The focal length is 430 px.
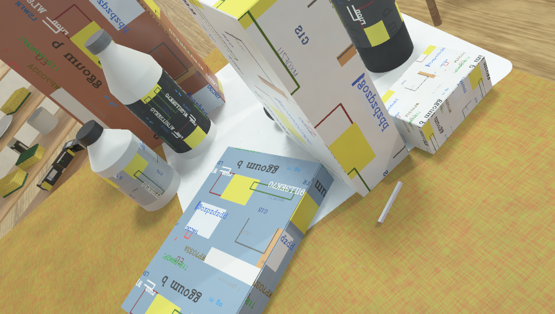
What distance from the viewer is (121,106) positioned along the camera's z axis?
616mm

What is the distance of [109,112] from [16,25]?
15.7 cm

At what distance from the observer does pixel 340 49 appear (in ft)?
1.050

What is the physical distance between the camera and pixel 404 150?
0.406 meters

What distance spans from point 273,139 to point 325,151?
0.159m

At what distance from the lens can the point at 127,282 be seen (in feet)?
1.681

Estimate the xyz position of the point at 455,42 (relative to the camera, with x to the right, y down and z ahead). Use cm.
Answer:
(19.5, -12.6, 47.2)

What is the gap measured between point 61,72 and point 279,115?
31.7 centimetres

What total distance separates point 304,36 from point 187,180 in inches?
12.99

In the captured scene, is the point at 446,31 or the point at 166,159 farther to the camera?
the point at 446,31

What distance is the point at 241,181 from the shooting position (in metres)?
0.470

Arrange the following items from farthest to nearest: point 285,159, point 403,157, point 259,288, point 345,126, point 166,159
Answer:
point 166,159
point 285,159
point 403,157
point 259,288
point 345,126

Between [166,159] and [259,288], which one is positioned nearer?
[259,288]

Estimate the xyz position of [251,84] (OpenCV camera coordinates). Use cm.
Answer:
(-2.6, -7.4, 44.0)

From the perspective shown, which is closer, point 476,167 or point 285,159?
point 476,167

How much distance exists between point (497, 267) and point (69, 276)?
52.6 centimetres

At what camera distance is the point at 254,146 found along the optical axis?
0.545 metres

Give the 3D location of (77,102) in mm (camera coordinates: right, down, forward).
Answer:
(-278, -76, 598)

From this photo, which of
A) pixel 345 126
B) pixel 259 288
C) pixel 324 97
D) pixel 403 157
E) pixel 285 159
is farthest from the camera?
pixel 285 159

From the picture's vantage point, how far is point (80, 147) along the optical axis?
180.7cm

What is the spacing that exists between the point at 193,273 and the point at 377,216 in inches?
7.34

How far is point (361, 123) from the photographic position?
364mm

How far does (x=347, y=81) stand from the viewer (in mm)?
337
